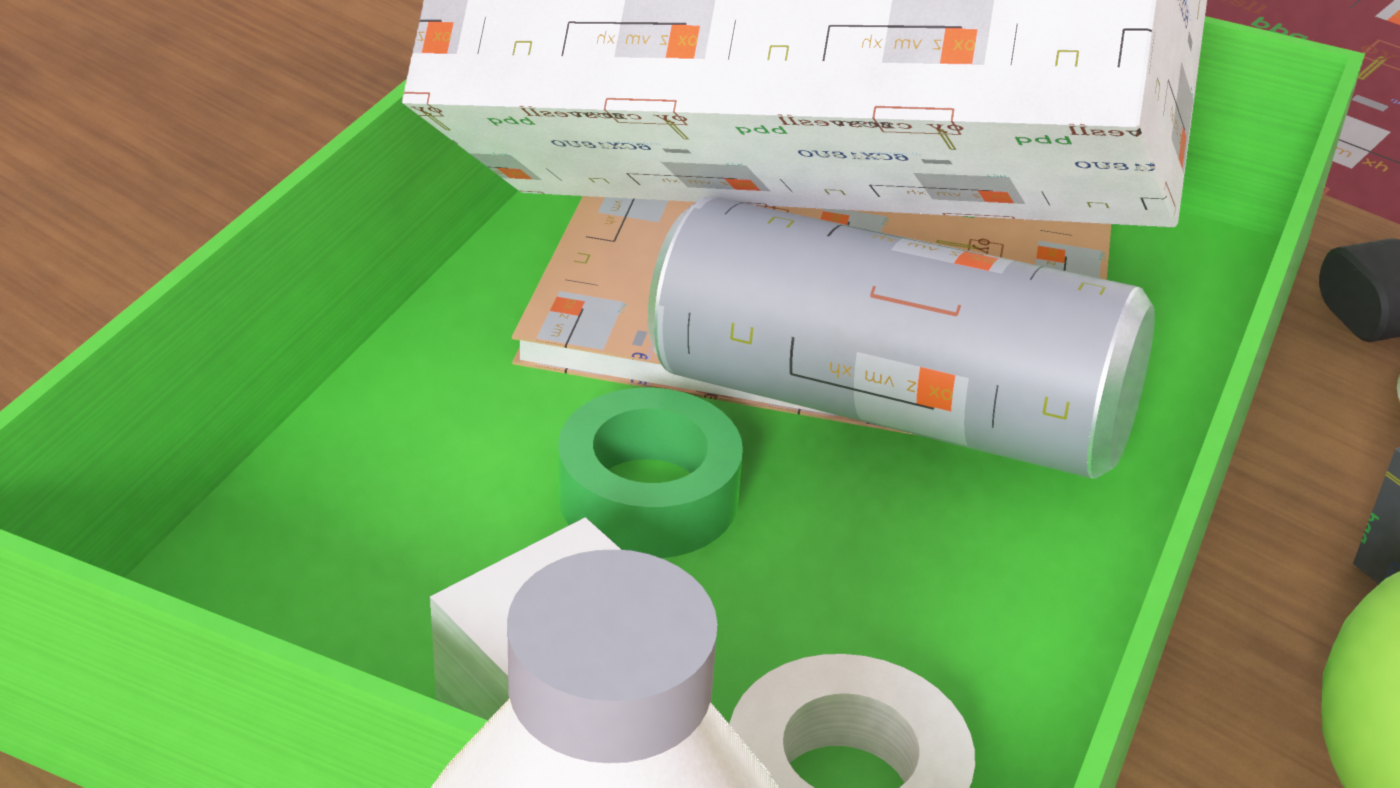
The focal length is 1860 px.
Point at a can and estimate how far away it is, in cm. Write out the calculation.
Position in the image: (903, 333)
Opposite edges: (654, 272), (1142, 389)
Size in pixels = √((1142 - 654)² + (389 - 272)²) = 502 px
Physical size ≈ 13.8 cm
Distance = focal length × physical size / size in pixels = 1860 × 13.8 / 502 = 51.1 cm
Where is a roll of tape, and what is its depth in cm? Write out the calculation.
Position in the image: (653, 437)
Opposite edges: (558, 464), (739, 479)
Size in pixels = √((739 - 558)² + (479 - 464)²) = 182 px
Physical size ≈ 5.0 cm
Distance = focal length × physical size / size in pixels = 1860 × 5.0 / 182 = 51.1 cm
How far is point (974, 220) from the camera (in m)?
0.63
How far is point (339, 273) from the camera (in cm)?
54.9
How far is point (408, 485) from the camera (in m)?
0.53
